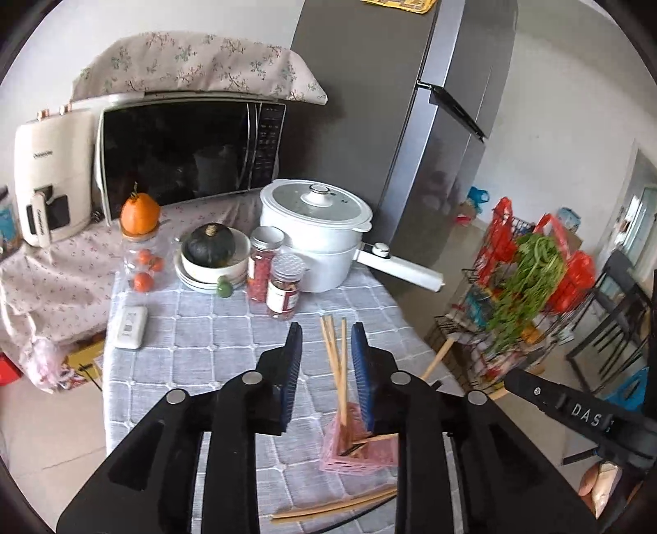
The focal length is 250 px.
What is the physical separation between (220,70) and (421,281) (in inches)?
24.59

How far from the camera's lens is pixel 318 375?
39.5cm

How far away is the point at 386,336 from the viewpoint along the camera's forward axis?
1.614 ft

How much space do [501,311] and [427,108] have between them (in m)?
0.483

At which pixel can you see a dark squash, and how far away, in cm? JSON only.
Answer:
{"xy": [210, 245], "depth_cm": 44.6}

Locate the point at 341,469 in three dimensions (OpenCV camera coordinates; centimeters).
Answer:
(1.7, 25.4, 24.7)

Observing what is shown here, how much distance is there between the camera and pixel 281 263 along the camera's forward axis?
420 mm

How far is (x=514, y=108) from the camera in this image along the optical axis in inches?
66.31

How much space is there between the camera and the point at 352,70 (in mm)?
562

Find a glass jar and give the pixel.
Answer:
[136, 254]

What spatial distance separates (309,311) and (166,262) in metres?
0.338

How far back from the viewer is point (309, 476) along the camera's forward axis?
0.826 feet

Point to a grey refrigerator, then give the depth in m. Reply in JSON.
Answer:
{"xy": [370, 103], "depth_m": 0.573}

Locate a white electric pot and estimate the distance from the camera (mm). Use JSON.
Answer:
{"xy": [316, 230], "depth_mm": 441}

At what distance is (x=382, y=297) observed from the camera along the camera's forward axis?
587 millimetres

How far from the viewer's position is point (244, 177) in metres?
0.594

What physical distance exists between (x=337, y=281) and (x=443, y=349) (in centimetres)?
32.6

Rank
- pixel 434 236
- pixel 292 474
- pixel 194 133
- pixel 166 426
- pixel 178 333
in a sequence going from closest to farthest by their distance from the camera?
pixel 166 426 < pixel 292 474 < pixel 178 333 < pixel 194 133 < pixel 434 236

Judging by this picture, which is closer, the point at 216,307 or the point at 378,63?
the point at 216,307

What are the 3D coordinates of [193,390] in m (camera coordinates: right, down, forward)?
(-0.204, 0.183, 0.311)

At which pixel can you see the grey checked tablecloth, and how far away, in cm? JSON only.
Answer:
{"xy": [230, 329], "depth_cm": 42.2}

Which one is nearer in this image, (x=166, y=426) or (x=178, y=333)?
(x=166, y=426)

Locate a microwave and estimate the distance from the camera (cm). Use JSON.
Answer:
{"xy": [185, 152], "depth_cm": 44.2}
